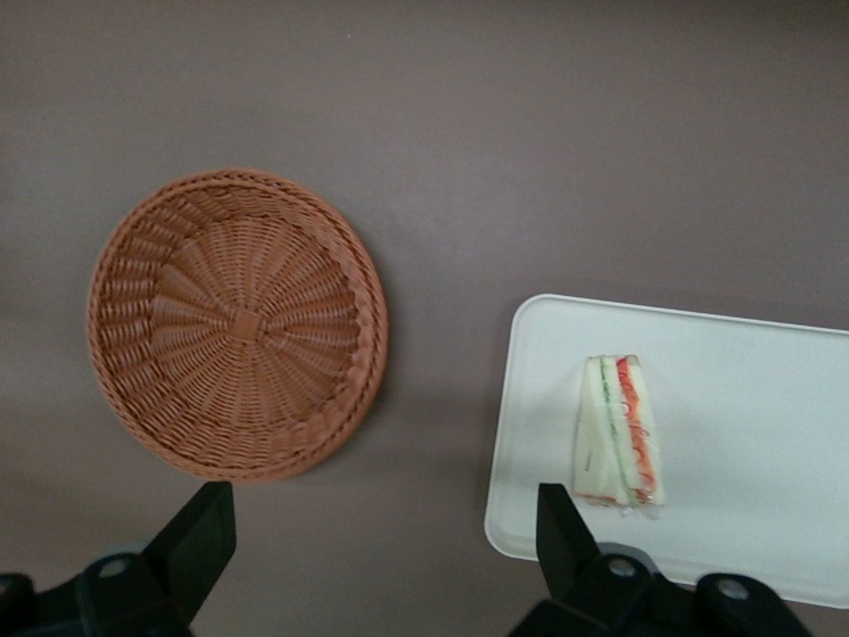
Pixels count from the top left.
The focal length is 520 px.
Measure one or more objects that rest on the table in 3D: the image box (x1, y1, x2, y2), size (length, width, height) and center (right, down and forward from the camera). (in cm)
1. brown wicker basket: [88, 169, 387, 482]; [28.2, 28.1, 5.9]; [-17.6, 0.8, 50.2] cm

